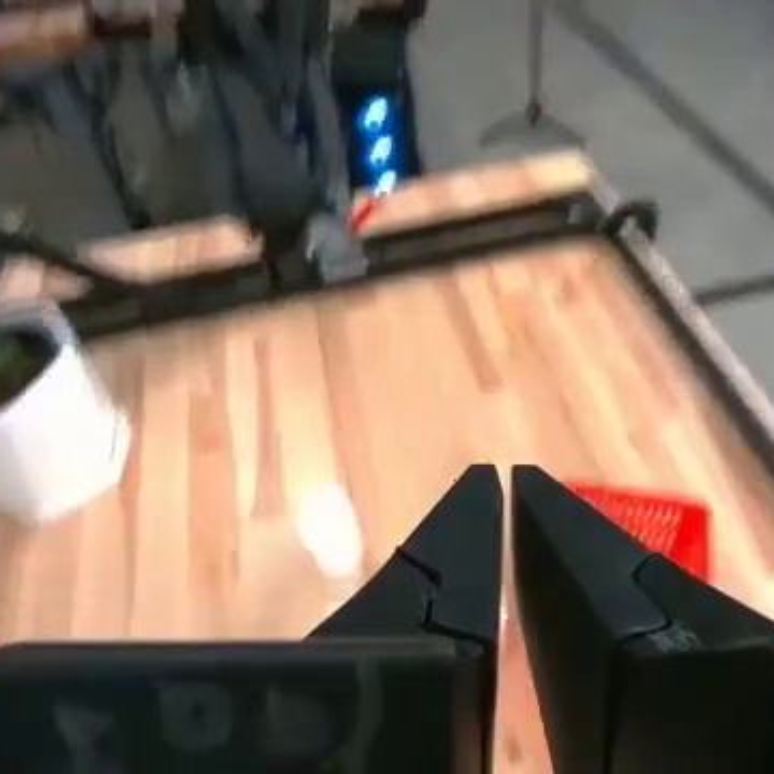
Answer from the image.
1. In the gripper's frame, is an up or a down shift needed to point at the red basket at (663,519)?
It's down.
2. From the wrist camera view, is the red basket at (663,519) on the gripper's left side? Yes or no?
no
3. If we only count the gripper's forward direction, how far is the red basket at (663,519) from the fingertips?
It's 0.359m.
